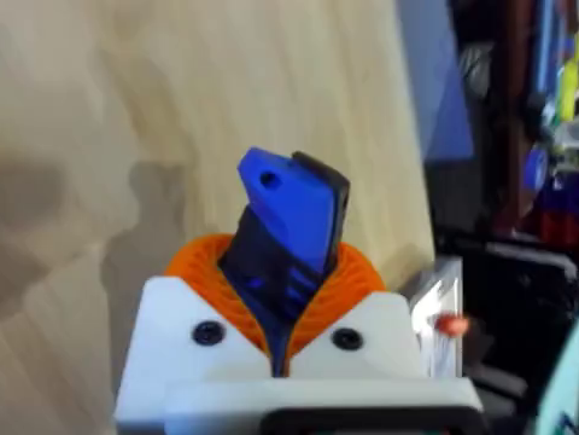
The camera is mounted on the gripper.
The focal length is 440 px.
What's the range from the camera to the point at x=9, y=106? I'd estimate 187 mm.
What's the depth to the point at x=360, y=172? Depth: 415 mm.
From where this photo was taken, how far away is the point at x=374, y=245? The point at x=374, y=245 sits about 453 mm away.
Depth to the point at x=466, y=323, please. About 542 mm from the camera.
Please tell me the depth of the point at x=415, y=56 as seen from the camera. I'd say 1320 mm.
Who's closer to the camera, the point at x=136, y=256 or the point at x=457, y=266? Looks like the point at x=136, y=256.
